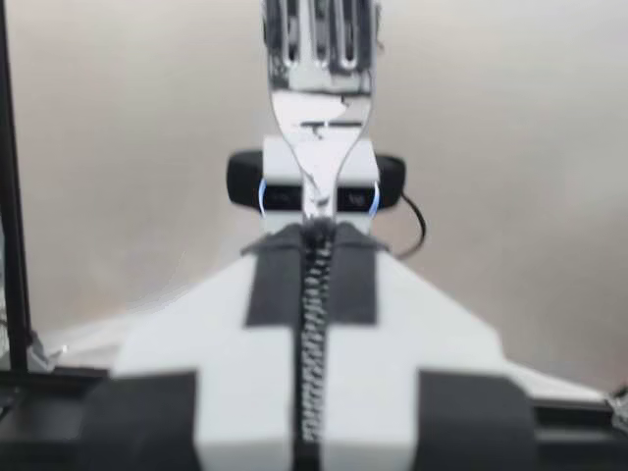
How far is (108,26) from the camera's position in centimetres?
65.6

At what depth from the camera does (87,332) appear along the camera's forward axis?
785mm

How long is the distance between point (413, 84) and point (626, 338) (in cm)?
41.3

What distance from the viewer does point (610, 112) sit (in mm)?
716

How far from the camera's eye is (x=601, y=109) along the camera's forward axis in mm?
719

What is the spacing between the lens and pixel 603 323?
2.592 feet

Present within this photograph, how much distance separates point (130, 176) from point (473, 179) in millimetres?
421

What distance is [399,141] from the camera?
792 mm

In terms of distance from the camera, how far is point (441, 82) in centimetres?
74.7

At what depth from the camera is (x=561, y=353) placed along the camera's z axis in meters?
0.829

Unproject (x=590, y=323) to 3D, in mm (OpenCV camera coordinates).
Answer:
(357, 101, 799)

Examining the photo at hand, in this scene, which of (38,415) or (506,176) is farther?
(506,176)

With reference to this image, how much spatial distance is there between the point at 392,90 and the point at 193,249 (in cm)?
31.3

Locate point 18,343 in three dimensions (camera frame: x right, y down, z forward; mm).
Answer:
(-334, 114, 713)

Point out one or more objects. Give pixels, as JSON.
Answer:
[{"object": "fork", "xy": [318, 97]}]

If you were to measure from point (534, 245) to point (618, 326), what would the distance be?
0.143m

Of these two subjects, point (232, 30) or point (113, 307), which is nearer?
point (232, 30)
